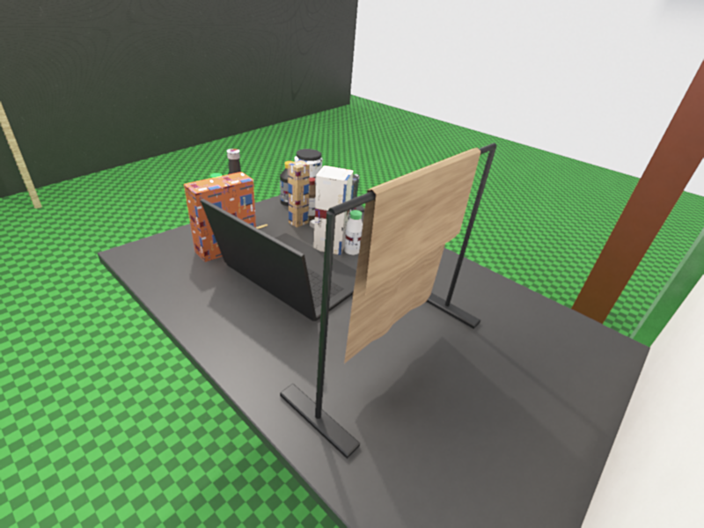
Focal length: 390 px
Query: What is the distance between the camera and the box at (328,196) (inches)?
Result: 38.8
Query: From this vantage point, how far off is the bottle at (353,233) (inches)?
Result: 41.1
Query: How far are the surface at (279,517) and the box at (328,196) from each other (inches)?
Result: 40.1
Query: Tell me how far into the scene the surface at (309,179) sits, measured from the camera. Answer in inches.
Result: 44.4
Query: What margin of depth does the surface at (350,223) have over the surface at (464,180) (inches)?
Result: 15.2
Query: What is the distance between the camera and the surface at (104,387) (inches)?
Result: 61.9
